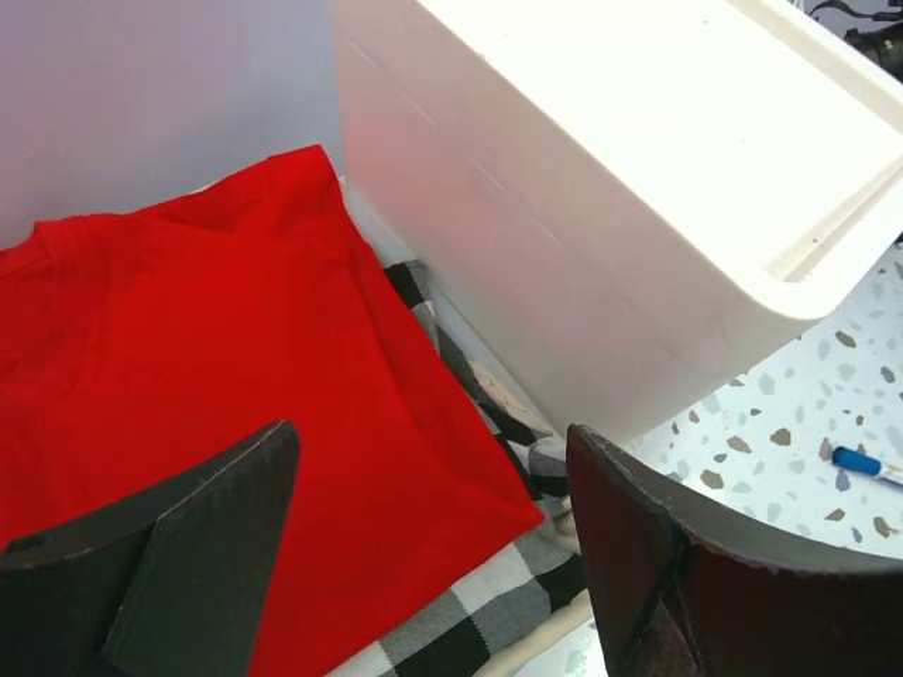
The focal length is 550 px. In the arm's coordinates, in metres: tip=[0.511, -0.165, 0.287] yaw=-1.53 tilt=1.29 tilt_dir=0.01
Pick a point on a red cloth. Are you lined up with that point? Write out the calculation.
Red cloth: pixel (189, 320)
Going straight down, the gripper lands at: (418, 507)
Error right in the picture ≈ -0.140 m
Error up in the picture ≈ 0.114 m
Picture right, in the arm's axes = (cos(yaw), sin(yaw)) = (cos(-1.53), sin(-1.53)) = (0.041, -0.999)
Picture up, in the arm's axes = (-sin(yaw), cos(yaw)) = (0.999, 0.041)
Move = error right · picture right + error up · picture up = -0.140 · (0.041, -0.999) + 0.114 · (0.999, 0.041) = (0.108, 0.145) m
Goal = tip + move = (0.511, -0.165) + (0.108, 0.145) = (0.619, -0.020) m
Length of the move = √(0.108² + 0.145²) = 0.181 m
Lined up (within 0.02 m)? 0.181 ≥ 0.02, so no
